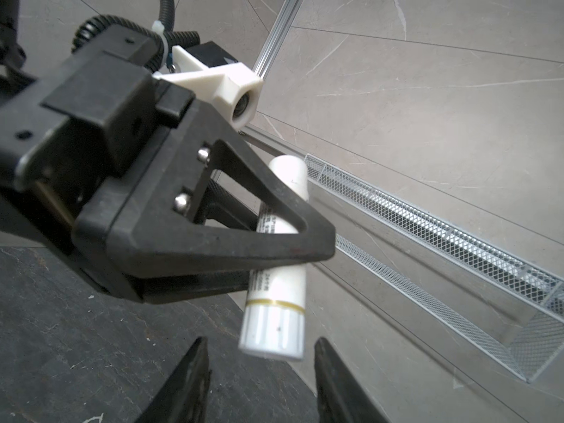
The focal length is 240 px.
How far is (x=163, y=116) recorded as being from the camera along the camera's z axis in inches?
3.31

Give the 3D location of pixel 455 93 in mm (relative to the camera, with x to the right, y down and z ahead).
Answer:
(348, -224, 513)

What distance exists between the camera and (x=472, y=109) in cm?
49.6

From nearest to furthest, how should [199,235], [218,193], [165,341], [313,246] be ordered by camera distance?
[199,235] < [313,246] < [218,193] < [165,341]

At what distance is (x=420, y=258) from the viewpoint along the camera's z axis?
1.654 feet

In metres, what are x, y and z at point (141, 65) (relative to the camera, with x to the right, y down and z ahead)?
(-0.050, -0.049, 0.080)

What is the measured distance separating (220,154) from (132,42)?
0.046 meters

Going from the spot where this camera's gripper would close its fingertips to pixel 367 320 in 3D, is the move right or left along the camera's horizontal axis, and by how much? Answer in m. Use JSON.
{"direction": "right", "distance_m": 0.190}

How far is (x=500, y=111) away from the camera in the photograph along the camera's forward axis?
1.562ft

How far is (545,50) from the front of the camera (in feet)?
1.510

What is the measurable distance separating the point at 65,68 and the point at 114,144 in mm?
25

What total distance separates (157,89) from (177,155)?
3.1 cm

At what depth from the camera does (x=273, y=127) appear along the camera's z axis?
28.39 inches

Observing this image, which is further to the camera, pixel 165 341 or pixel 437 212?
pixel 437 212

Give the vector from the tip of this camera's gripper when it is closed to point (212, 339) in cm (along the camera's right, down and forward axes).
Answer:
(-13.8, 20.0, 39.1)

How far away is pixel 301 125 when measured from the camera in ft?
2.215

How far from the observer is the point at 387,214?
20.09 inches

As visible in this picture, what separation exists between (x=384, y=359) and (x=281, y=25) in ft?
2.883

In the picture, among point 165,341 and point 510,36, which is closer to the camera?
point 165,341

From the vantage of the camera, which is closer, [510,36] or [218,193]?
[218,193]

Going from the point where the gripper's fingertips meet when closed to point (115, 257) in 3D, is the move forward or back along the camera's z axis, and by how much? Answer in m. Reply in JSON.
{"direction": "back", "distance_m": 0.032}

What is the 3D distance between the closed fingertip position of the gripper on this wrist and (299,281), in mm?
29

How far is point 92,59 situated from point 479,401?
0.640m

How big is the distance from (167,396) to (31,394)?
356 millimetres

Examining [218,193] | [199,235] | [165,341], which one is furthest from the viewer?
[165,341]

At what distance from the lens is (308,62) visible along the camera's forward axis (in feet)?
2.278

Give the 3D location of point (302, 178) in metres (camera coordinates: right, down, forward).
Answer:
(0.010, -0.017, 0.128)
